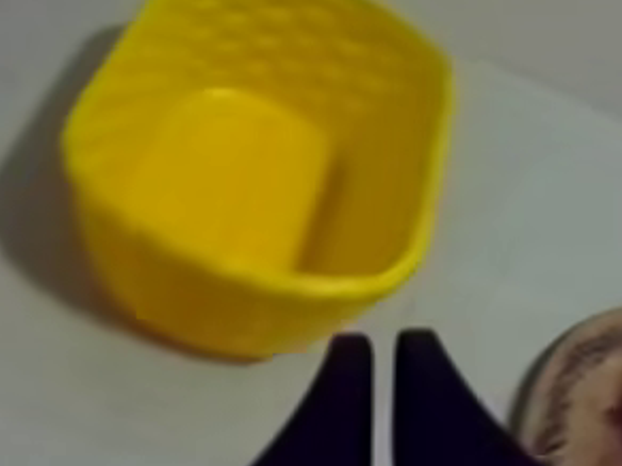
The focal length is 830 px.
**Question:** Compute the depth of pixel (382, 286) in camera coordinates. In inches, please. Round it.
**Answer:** 16

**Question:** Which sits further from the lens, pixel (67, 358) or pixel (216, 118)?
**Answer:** pixel (216, 118)

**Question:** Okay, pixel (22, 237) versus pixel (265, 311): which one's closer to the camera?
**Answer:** pixel (265, 311)

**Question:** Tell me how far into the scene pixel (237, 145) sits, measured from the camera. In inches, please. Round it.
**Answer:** 22

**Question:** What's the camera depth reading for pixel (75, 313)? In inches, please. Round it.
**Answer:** 18

